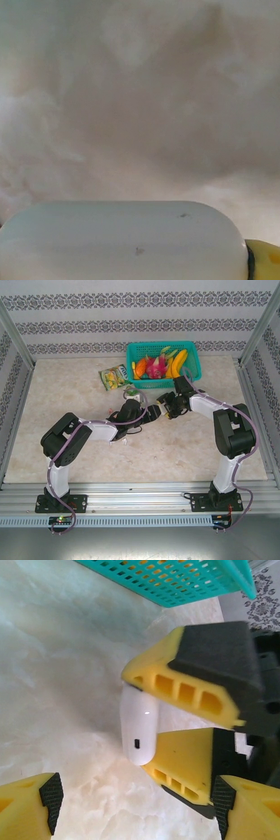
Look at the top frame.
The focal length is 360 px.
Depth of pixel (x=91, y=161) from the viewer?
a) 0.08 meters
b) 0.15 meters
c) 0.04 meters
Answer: b
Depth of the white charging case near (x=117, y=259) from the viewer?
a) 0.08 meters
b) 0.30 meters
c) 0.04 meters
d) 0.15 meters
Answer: a
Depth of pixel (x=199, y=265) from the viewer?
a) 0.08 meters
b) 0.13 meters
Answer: a
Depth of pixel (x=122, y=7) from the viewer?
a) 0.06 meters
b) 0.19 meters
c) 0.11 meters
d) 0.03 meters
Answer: c
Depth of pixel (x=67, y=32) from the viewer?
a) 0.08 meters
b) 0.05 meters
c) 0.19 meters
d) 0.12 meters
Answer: d
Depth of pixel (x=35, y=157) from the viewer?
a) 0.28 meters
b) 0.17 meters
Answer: b
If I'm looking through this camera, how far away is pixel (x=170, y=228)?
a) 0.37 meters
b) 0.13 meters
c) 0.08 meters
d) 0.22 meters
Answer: c
